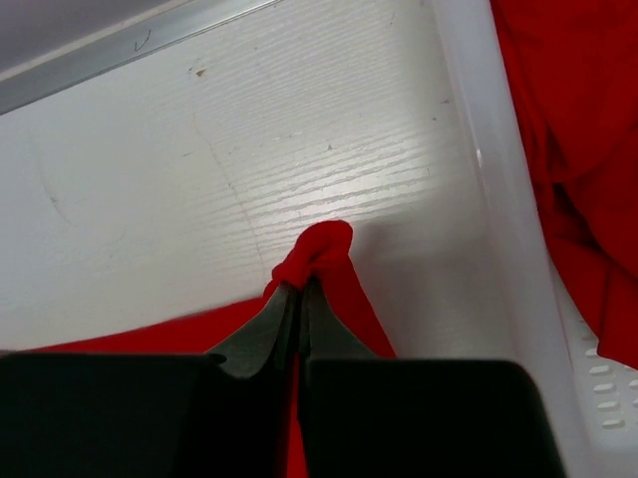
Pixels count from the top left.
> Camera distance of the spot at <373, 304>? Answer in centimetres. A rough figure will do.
Approximately 22 cm
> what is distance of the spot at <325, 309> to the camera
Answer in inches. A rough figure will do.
Approximately 4 in
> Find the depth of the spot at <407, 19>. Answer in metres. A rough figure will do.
Approximately 0.20 m
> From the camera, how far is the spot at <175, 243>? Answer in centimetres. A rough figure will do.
Approximately 24 cm
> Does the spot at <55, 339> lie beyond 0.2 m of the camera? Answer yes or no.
Yes
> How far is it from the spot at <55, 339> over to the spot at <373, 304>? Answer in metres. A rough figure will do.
Approximately 0.22 m
